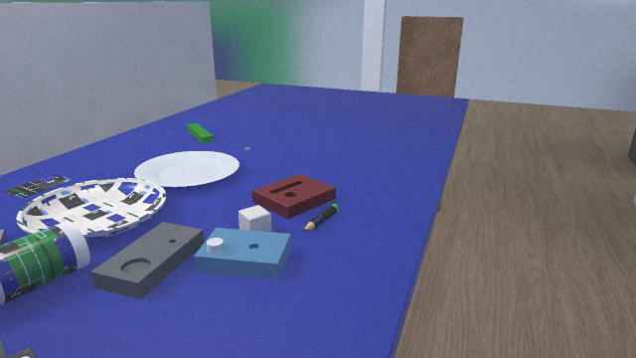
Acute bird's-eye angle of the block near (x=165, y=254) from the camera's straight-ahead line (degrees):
19
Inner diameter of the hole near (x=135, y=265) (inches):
1.2
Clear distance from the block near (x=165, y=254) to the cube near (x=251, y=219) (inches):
2.1
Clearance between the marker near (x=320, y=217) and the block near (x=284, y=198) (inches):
1.0
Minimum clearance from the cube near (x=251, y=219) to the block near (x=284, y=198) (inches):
1.6
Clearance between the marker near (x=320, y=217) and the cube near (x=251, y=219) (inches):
1.7
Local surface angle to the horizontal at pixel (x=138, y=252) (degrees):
0
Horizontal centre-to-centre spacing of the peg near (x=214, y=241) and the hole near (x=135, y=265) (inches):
3.5
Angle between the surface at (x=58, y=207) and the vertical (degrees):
66
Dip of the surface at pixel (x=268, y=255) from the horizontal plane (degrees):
0
